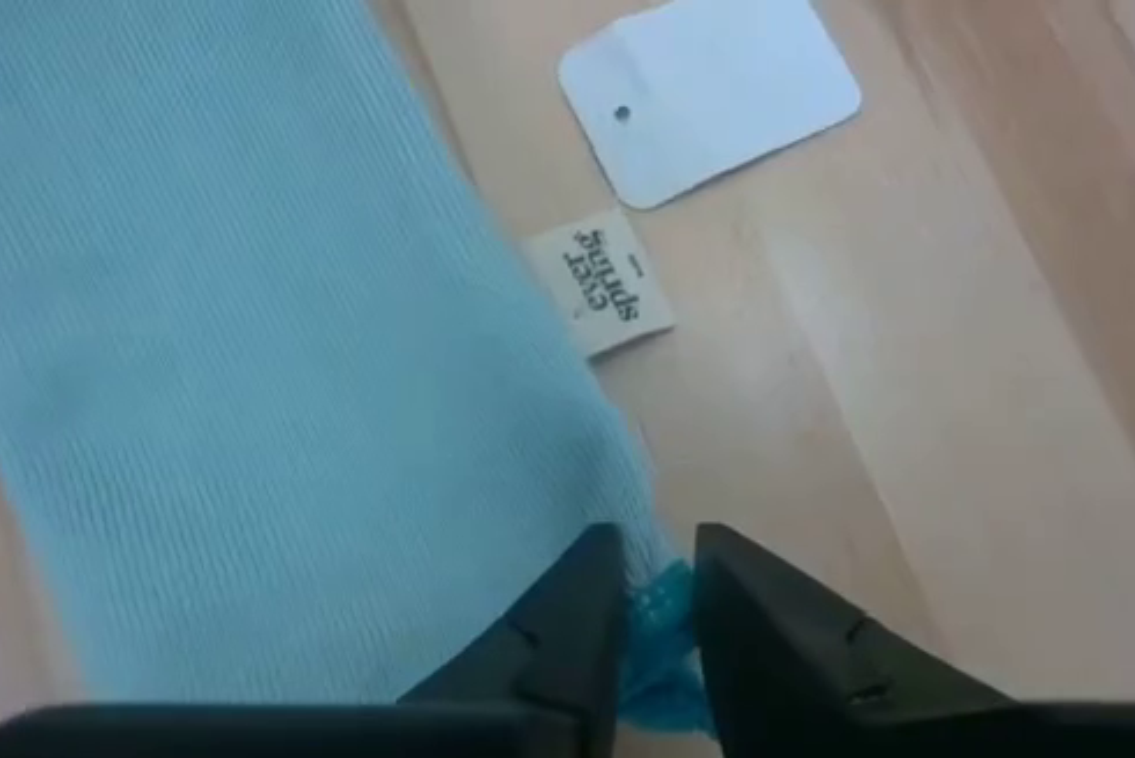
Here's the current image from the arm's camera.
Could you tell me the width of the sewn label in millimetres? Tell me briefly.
The real-world width of the sewn label is close to 17 millimeters.

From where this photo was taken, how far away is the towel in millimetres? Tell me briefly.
The towel appears at a camera distance of 106 millimeters.

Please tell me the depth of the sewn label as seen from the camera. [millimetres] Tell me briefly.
Measured from the camera, the sewn label is 133 millimeters away.

